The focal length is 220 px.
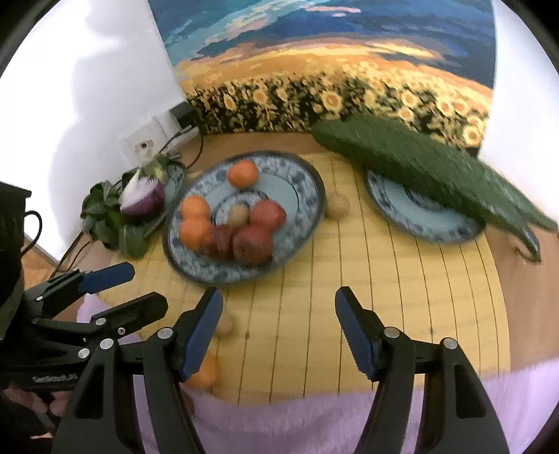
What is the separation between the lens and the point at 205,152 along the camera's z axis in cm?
34.7

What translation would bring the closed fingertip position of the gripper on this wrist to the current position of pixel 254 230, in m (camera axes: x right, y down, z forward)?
(-0.021, -0.039, 0.038)

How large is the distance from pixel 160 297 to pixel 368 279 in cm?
15.1

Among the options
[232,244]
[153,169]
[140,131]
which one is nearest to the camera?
[232,244]

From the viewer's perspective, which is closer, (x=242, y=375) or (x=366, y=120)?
(x=242, y=375)

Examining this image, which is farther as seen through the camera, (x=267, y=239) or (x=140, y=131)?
(x=140, y=131)

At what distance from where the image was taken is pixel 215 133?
1.255ft

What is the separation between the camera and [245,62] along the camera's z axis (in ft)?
0.774

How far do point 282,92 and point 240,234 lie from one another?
22.9 centimetres

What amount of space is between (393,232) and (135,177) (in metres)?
0.304

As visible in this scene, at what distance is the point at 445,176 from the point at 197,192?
0.885 feet

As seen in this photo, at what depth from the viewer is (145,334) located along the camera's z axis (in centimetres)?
16.8

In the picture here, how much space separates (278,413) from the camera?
105 mm

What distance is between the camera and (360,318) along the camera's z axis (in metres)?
0.082

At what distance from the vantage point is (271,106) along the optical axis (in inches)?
11.38

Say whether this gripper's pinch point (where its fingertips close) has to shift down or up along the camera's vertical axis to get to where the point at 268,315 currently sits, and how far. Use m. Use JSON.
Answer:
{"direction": "down", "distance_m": 0.027}

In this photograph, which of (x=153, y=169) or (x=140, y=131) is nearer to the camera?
(x=153, y=169)

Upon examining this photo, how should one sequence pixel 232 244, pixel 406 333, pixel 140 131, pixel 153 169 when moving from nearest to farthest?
1. pixel 406 333
2. pixel 232 244
3. pixel 153 169
4. pixel 140 131

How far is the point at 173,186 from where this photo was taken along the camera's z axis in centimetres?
28.9

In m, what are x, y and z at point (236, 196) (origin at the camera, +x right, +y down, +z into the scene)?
(-0.050, -0.043, 0.239)

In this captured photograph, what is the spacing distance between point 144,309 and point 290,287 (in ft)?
0.366

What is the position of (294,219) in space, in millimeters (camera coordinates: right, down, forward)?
(13, -14, 200)

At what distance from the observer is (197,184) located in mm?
256

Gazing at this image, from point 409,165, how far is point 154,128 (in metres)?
0.431

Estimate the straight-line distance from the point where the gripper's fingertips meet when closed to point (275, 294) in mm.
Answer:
42

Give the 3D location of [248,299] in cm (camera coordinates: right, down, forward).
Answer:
(-2.6, 5.4, 17.2)

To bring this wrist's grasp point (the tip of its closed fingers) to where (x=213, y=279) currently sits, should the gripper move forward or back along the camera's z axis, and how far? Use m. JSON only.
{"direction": "forward", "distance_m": 0.044}
